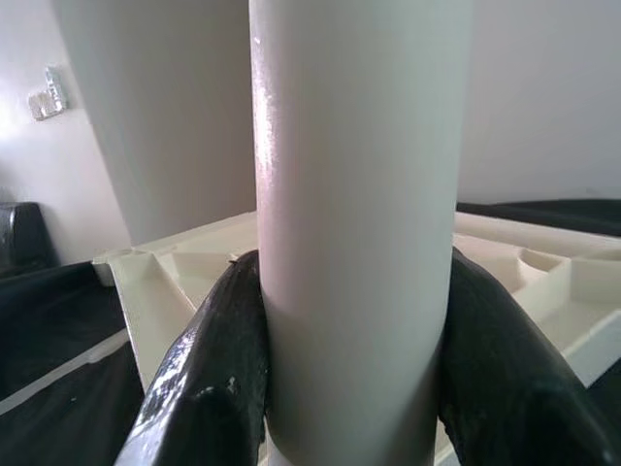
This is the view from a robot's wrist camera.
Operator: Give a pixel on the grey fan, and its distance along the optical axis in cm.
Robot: grey fan not found
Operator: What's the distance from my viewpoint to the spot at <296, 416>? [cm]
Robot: 7.0 cm
